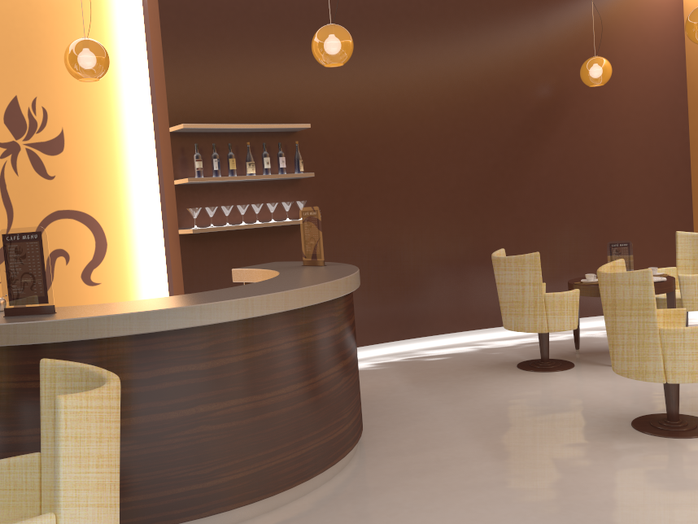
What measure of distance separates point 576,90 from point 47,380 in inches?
260

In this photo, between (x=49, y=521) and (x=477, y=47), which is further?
(x=477, y=47)

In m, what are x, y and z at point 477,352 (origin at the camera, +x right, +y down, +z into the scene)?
(1.24, 0.87, 7.00)

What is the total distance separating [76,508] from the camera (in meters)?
2.11

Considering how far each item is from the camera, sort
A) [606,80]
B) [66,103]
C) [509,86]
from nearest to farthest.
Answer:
[66,103] → [606,80] → [509,86]

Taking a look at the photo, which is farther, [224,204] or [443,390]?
[224,204]

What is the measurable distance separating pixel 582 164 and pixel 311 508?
5.46m

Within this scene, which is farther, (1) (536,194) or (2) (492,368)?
(1) (536,194)

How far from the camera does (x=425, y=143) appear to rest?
7370 millimetres

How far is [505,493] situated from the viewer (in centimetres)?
366

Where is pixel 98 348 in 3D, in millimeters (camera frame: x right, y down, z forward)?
(-1124, 388, 3205)

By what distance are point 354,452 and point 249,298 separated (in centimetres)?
145

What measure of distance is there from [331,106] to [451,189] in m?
1.54

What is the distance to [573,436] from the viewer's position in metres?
4.44

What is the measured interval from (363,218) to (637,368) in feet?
11.2

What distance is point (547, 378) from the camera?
5846mm

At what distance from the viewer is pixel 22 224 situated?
588 cm

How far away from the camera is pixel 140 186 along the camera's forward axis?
6697mm

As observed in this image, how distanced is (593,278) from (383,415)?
237 cm

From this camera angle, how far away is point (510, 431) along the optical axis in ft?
15.1

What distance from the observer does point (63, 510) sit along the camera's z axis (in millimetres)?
2072

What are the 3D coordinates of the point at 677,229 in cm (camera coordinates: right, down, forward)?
(360, -35, 801)

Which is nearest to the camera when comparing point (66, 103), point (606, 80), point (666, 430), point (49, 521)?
point (49, 521)
